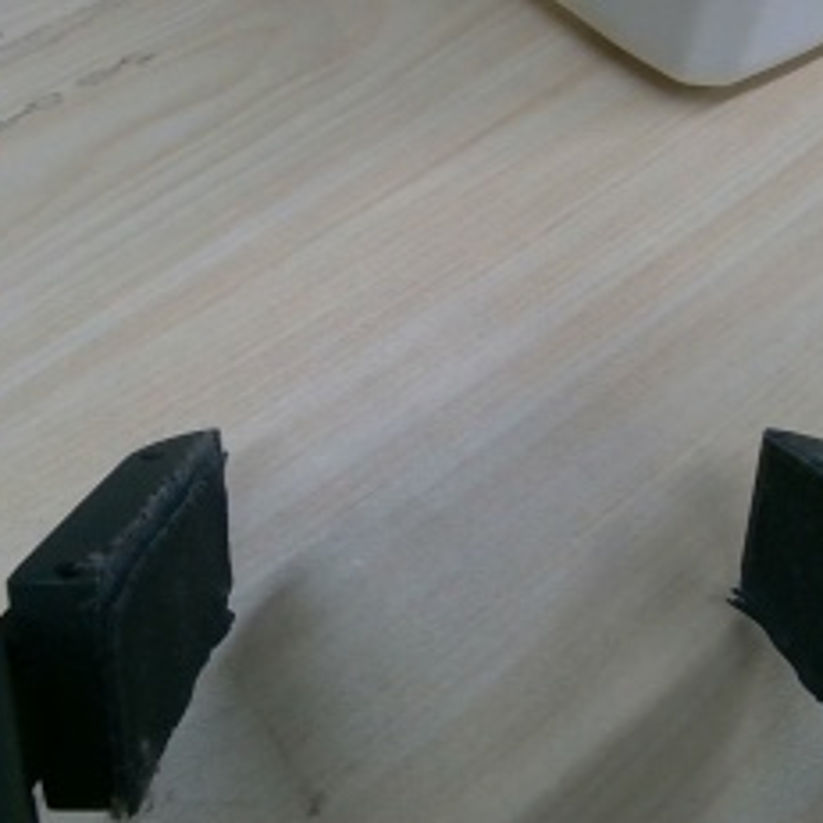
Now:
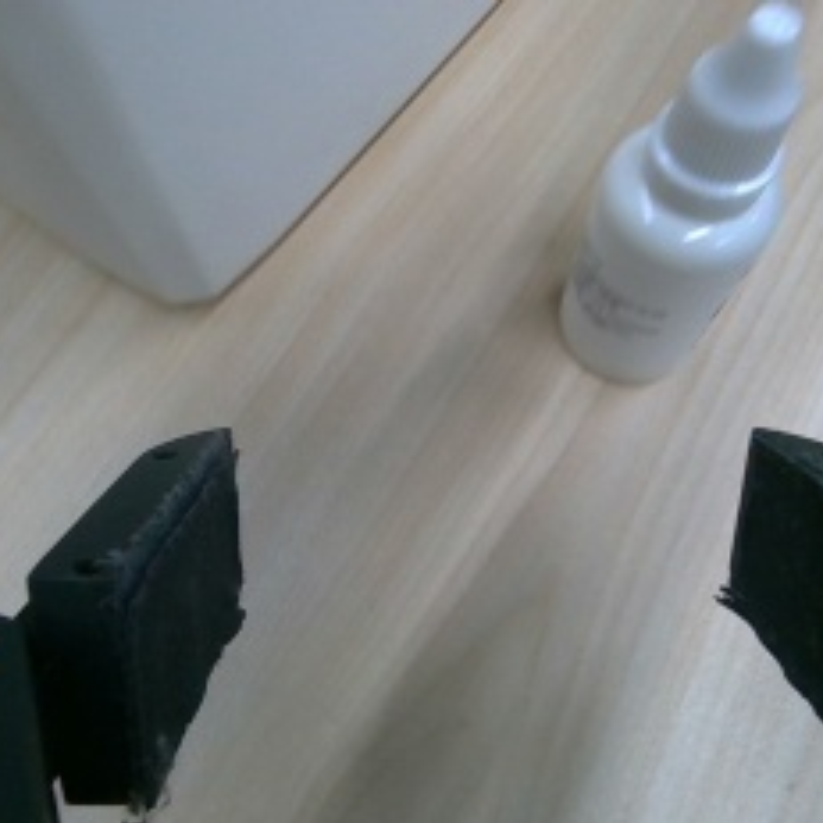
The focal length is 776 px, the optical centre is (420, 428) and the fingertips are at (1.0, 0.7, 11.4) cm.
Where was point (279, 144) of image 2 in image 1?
out of view
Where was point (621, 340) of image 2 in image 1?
out of view
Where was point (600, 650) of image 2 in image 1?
out of view
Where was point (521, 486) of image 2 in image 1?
out of view
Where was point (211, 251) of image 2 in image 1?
[771, 25]
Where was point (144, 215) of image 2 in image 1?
out of view
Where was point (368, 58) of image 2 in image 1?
out of view
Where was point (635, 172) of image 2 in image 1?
out of view
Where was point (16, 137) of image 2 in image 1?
out of view
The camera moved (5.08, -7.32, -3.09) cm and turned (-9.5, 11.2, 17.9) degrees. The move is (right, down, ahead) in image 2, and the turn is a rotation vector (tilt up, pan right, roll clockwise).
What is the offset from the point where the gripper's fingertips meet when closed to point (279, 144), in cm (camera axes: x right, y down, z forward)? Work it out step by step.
Match in image 1: out of view, so can't triangulate
Depth by eye ≈ 15.5 cm
Right of the camera = (x - centre x) * depth / focal length = (279 - 420) * 15.5 / 776 = -2.8 cm
Down from the camera = (y - centre y) * depth / focal length = (144 - 428) * 15.5 / 776 = -5.7 cm
Offset = (right, down, depth) - fingertips = (-2.8, -5.7, 15.5) - (1.0, 0.7, 11.4) = (-3.8, -6.4, 4.1) cm
Between the fingers? no
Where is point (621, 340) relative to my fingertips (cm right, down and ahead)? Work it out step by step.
Match in image 1: out of view, so can't triangulate
Depth by eye ≈ 15.7 cm
Right of the camera = (x - centre x) * depth / focal length = (621 - 420) * 15.7 / 776 = 4.1 cm
Down from the camera = (y - centre y) * depth / focal length = (340 - 428) * 15.7 / 776 = -1.8 cm
Offset = (right, down, depth) - fingertips = (4.1, -1.8, 15.7) - (1.0, 0.7, 11.4) = (3.1, -2.5, 4.3) cm
Between the fingers? no
